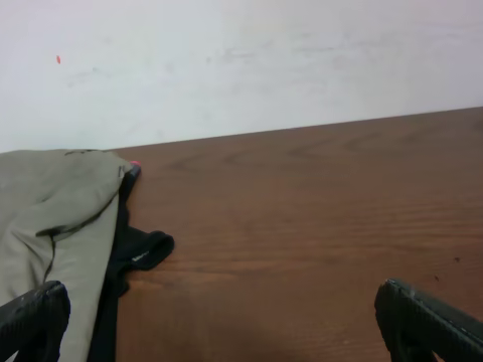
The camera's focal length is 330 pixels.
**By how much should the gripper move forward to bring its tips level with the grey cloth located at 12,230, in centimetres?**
17.8 centimetres.

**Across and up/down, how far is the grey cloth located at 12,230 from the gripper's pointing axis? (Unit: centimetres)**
Left 19.6 centimetres / down 10.1 centimetres.

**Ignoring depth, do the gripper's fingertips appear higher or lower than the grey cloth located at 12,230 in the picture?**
Lower.

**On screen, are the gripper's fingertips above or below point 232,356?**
Above.

